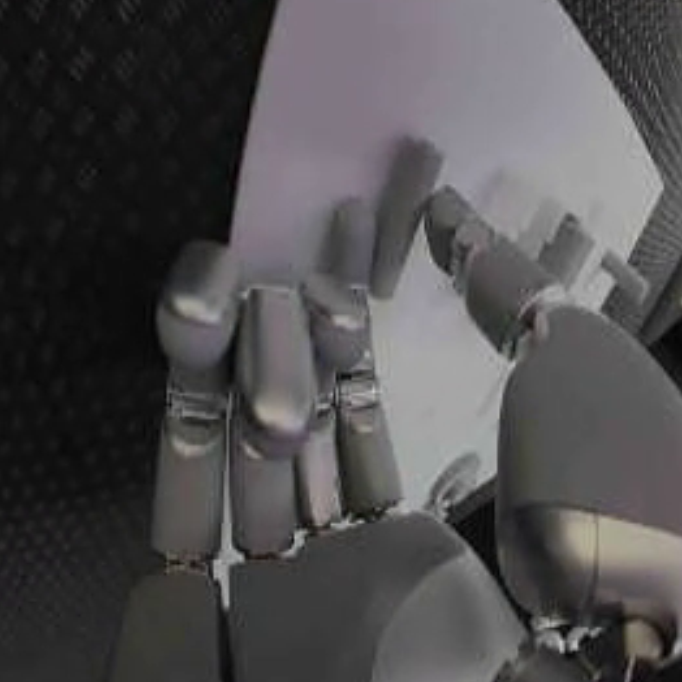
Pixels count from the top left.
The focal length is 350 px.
whats closer to the camera point (x=584, y=27) or the board located at (x=443, y=6)

The board located at (x=443, y=6)

Depth ordering question: point (x=532, y=136) in front of point (x=436, y=81) relative to the camera? True or false?

False

Is point (x=152, y=259) out past 20 cm from the camera? True or false?

False

Which object, point (x=592, y=63) or point (x=430, y=27), has more distance to the camera?

Point (x=592, y=63)

Where along the depth axis is point (x=342, y=87), counting from the camera?

About 9.2 cm

distance from point (x=430, y=27) to point (x=436, y=81)?

About 1.6 cm

